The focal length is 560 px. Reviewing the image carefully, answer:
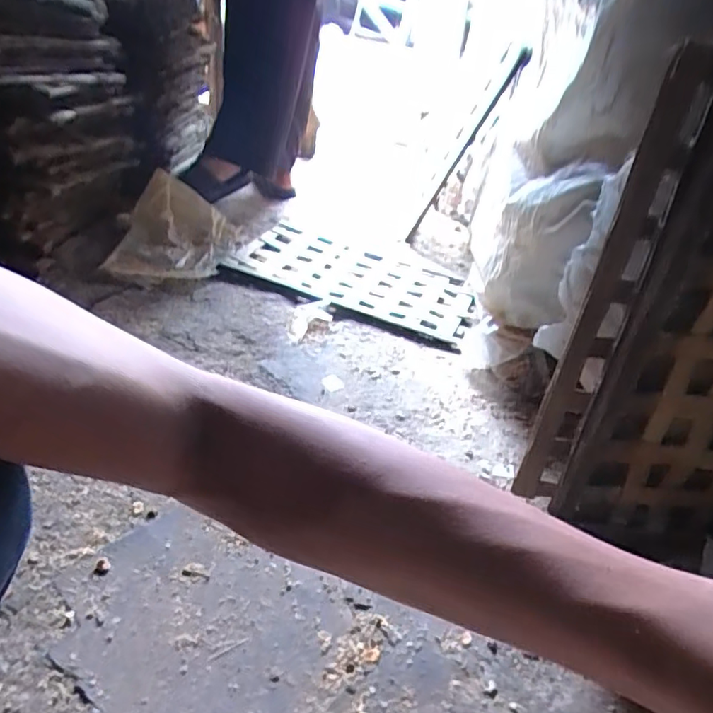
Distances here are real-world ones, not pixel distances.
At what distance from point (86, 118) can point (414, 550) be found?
3.809ft

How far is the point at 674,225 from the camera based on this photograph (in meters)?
0.548

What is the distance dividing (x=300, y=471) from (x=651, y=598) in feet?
0.455

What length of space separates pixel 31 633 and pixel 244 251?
0.924 metres

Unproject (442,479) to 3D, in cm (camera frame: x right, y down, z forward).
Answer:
(3.5, 5.1, 23.0)

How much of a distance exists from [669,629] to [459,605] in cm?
7.3

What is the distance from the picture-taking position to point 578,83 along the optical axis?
2.463 ft

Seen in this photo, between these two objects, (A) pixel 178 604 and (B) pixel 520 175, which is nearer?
(A) pixel 178 604

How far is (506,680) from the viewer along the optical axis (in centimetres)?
58.1

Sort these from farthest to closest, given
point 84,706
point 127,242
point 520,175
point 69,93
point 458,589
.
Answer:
point 127,242
point 69,93
point 520,175
point 84,706
point 458,589

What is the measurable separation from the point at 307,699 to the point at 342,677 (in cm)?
4.2

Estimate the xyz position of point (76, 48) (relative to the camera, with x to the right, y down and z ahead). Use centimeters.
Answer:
(-54.5, -60.1, 108.5)

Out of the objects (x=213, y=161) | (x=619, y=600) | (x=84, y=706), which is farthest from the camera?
(x=213, y=161)

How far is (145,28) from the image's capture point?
1.415 meters

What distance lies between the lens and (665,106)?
553mm

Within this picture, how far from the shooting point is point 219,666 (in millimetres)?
555

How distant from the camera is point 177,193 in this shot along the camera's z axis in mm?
1375

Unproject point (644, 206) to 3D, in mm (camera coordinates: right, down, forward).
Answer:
(299, -155, 578)

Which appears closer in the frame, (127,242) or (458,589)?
(458,589)

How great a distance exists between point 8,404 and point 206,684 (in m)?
0.445

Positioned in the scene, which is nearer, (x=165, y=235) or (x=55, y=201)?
(x=55, y=201)

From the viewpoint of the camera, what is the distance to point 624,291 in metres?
0.607

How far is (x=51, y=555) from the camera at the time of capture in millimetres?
621
